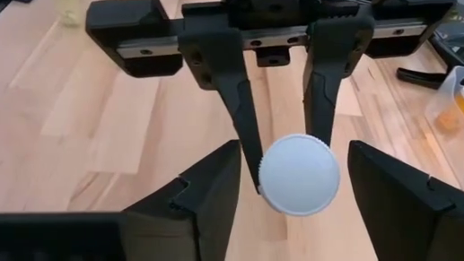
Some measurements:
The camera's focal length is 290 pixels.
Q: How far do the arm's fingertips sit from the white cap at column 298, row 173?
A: roughly 1.4 cm
